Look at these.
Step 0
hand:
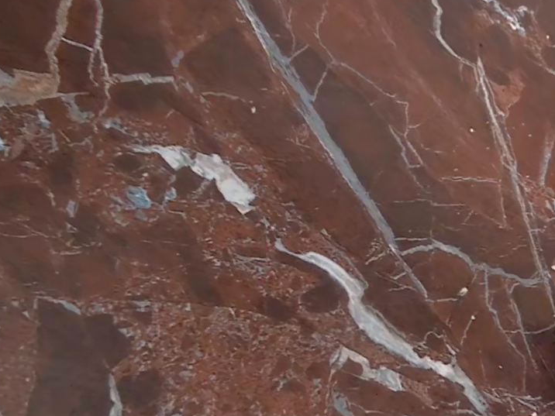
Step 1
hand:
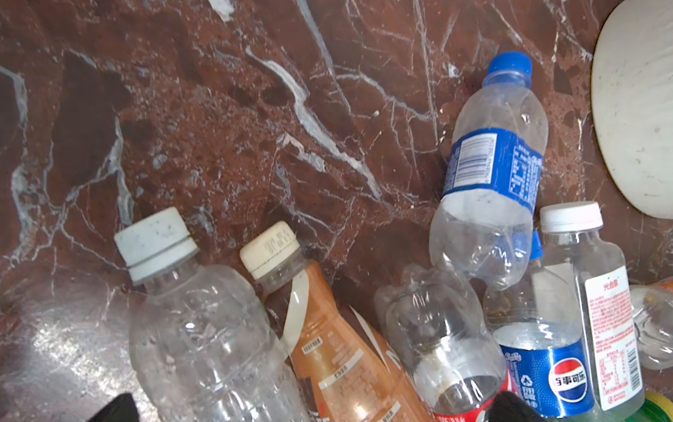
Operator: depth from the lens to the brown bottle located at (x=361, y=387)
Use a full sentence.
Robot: The brown bottle located at (x=361, y=387) lies at roughly 185 millimeters from the camera.
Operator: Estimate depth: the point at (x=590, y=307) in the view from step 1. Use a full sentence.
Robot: The depth at the point at (x=590, y=307) in the view from step 1 is 277 millimeters.
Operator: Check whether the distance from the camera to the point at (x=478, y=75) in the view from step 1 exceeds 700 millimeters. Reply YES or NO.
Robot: NO
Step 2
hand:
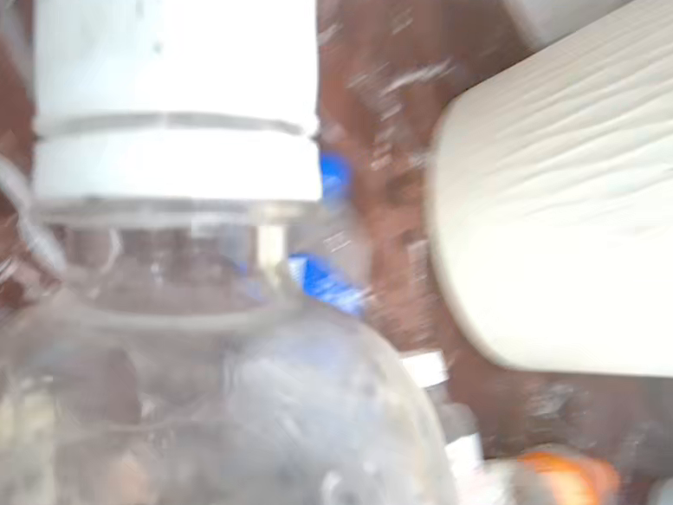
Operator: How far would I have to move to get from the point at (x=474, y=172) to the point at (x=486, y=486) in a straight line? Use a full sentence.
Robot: The Euclidean distance from the point at (x=474, y=172) to the point at (x=486, y=486) measures 193 millimeters.
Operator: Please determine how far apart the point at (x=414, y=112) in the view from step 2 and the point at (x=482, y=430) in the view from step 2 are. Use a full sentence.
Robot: The real-world distance between the point at (x=414, y=112) in the view from step 2 and the point at (x=482, y=430) in the view from step 2 is approximately 226 millimeters.
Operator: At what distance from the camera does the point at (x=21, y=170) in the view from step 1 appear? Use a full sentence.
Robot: The point at (x=21, y=170) in the view from step 1 appears at a camera distance of 167 millimeters.
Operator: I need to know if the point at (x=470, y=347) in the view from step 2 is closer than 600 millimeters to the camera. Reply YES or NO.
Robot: YES
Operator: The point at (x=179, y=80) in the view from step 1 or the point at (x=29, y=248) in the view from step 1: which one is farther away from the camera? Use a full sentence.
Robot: From the camera's viewpoint, the farther of the point at (x=179, y=80) in the view from step 1 and the point at (x=29, y=248) in the view from step 1 is the point at (x=179, y=80) in the view from step 1.
